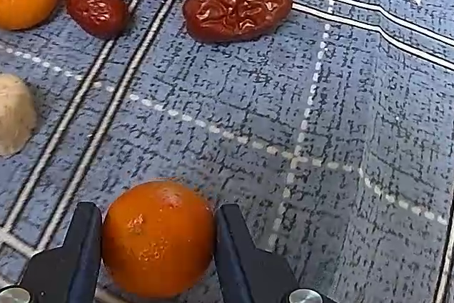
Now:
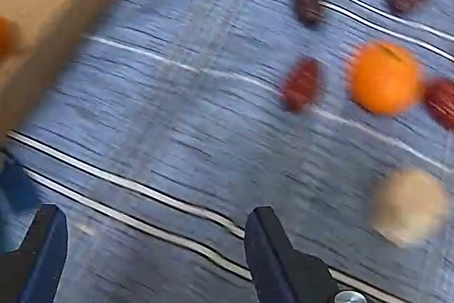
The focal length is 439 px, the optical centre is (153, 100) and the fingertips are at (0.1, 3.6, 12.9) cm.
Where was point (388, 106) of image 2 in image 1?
[5, 17]
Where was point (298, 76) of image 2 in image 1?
out of view
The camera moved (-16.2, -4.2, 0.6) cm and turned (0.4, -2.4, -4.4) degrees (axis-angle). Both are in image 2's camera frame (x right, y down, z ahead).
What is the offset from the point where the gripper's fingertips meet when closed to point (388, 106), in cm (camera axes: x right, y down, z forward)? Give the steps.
Match in image 1: (5, 17)
Lens distortion: too large to triangulate
Estimated depth ≈ 17.8 cm
Right of the camera ≈ 10.6 cm
Down from the camera ≈ 0.3 cm
From the fingertips = (right, down, depth) − fingertips = (10.6, 0.3, 17.8) − (0.1, 3.6, 12.9) = (10.5, -3.3, 4.9) cm
Would the fingertips close on that exact spot? no
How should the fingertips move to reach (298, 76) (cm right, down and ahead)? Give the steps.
Match in image 1: out of view, so can't triangulate
Estimated depth ≈ 19.8 cm
Right of the camera ≈ 6.8 cm
Down from the camera ≈ -1.1 cm
From the fingertips = (right, down, depth) − fingertips = (6.8, -1.1, 19.8) − (0.1, 3.6, 12.9) = (6.7, -4.7, 6.9) cm
Would the fingertips close on that exact spot? no
